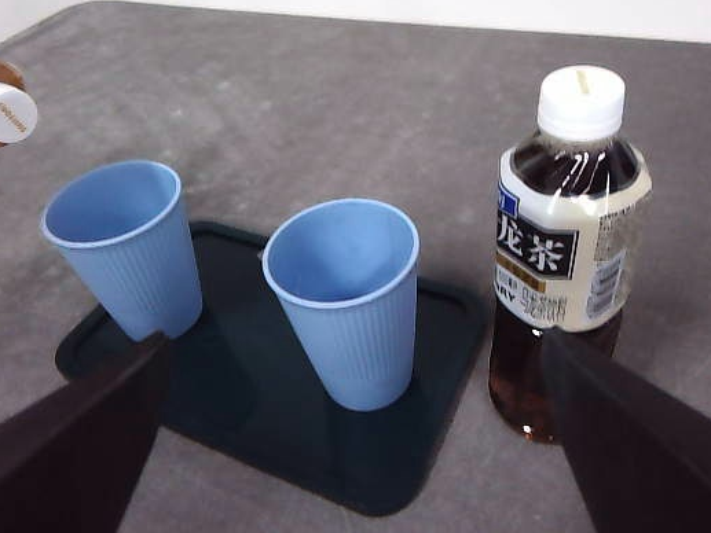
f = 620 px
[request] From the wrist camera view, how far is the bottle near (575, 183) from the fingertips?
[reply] 14.5 cm
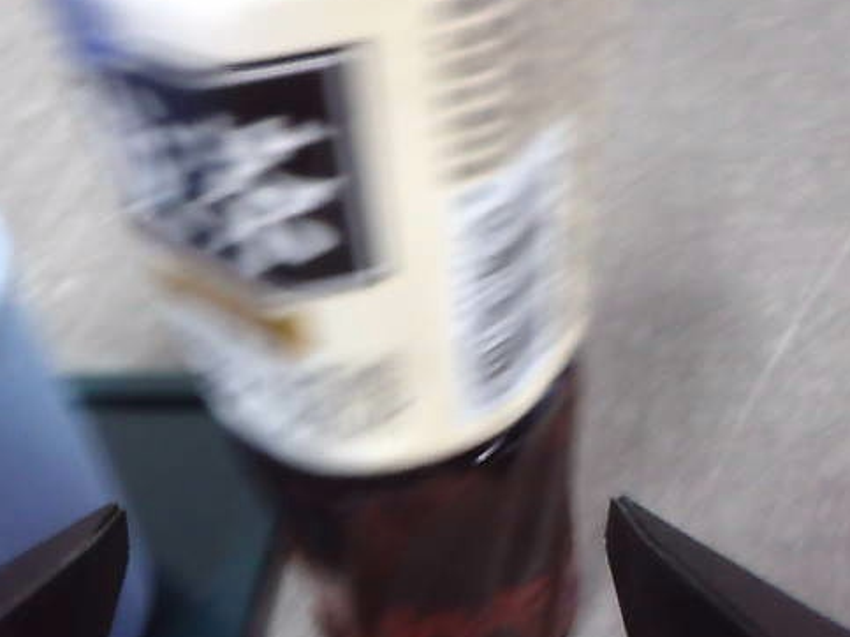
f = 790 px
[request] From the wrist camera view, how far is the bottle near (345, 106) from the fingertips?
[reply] 6.9 cm
